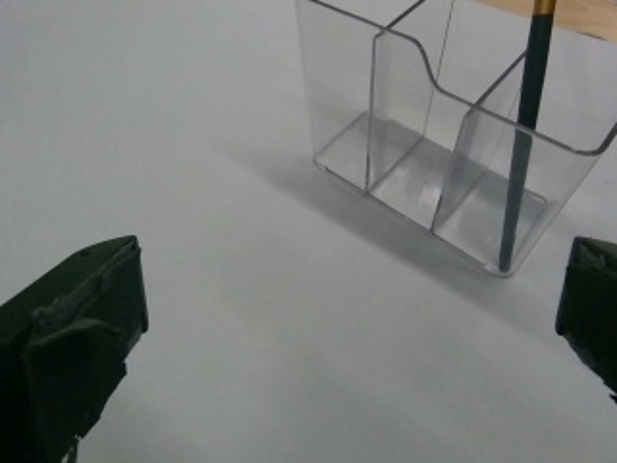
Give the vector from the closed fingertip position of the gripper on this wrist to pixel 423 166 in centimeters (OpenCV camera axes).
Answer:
(4.1, -3.7, 7.0)

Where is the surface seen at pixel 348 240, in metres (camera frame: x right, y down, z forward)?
(0.021, 0.004, 0.219)

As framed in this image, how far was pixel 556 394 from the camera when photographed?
171 millimetres

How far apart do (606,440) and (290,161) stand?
0.199 meters

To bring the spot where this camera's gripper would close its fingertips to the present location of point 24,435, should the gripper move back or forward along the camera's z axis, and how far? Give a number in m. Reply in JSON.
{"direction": "back", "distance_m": 0.054}

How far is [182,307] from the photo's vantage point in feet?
0.673

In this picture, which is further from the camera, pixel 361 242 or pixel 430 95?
pixel 361 242

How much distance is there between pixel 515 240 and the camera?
0.578 feet

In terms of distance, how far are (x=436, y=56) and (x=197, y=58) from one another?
0.191 m

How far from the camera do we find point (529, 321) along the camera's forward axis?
188 millimetres

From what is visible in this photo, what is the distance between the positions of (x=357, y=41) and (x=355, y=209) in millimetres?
93

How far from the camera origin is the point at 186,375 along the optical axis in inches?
7.36

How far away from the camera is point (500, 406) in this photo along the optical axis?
17.0 cm

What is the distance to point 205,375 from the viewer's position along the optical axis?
18.6 cm

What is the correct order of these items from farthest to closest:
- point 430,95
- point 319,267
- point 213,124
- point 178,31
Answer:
point 178,31, point 213,124, point 319,267, point 430,95

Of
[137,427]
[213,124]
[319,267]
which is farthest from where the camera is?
[213,124]

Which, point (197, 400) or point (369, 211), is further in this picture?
point (369, 211)

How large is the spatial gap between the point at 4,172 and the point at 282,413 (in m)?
0.236

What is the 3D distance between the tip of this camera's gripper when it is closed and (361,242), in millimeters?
107

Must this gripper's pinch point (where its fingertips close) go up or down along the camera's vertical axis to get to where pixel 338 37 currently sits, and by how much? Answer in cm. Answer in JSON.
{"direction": "up", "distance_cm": 8.5}

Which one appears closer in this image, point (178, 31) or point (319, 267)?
point (319, 267)

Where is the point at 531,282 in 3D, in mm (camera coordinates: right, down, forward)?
(106, 24, 198)

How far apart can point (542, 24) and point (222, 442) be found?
0.672ft

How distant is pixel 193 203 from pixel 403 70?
0.460 feet

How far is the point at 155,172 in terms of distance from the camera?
0.256 metres

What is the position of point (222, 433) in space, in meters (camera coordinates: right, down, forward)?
(-0.036, 0.084, 0.173)

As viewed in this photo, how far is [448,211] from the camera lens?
19.2cm
